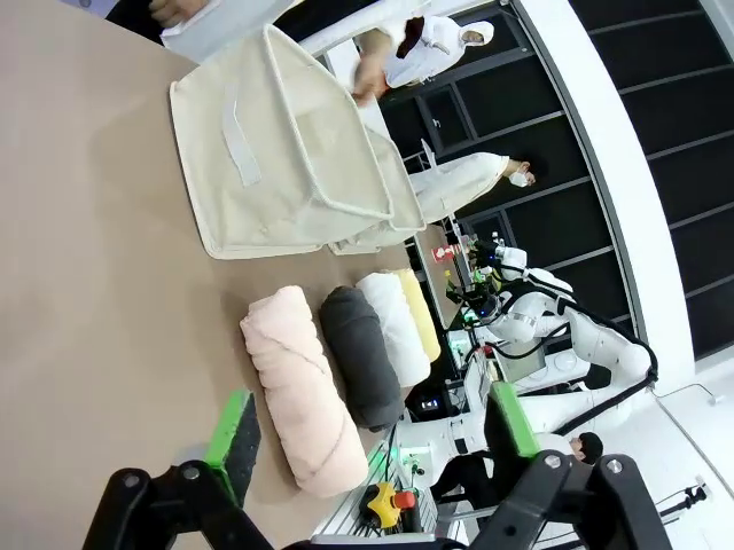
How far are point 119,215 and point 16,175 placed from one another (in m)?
0.102

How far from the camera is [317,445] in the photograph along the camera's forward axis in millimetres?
379

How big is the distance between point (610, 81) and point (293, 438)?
15.858 feet

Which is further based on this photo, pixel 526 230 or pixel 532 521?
pixel 526 230

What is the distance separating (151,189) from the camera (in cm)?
34.3

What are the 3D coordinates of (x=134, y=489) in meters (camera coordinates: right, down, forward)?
(-0.057, 0.052, 0.083)

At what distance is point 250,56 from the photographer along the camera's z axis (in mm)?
368

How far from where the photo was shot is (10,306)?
18.9 centimetres

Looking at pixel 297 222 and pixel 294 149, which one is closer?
pixel 294 149

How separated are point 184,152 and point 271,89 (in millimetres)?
116

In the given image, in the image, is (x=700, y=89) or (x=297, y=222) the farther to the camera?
(x=700, y=89)

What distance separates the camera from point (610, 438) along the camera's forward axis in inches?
134.63

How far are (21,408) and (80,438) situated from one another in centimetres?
4.7

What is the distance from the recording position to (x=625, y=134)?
11.909 feet

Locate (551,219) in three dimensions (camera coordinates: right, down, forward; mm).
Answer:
(2049, -683, 4244)

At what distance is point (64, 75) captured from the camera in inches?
10.14

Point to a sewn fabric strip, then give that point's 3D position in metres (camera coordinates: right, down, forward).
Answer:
(242, 142), at (-0.118, -0.133, 0.373)

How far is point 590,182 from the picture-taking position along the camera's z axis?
13.233 ft
